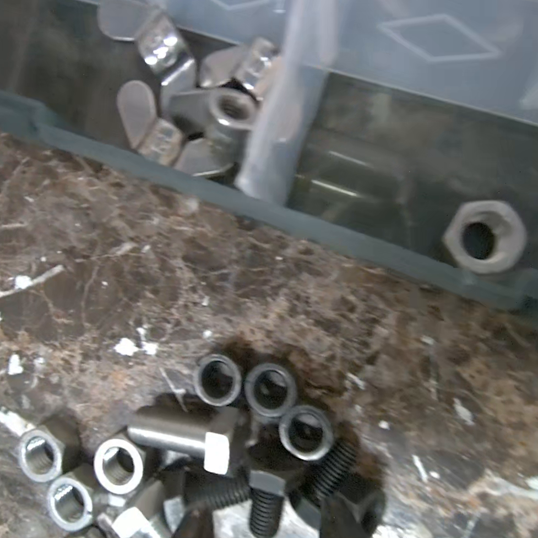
[request] Relative to the single hex nut at pixel (481, 236), is a rightward gripper move in the camera view a move toward or away from it?
[reply] Toward
[request] Two claims: the black screw at pixel (263, 521) is to the left of the single hex nut at pixel (481, 236), or the black screw at pixel (263, 521) is to the right of the single hex nut at pixel (481, 236), from the camera's view. Which direction appears in the true claim: left or right?
[reply] Left
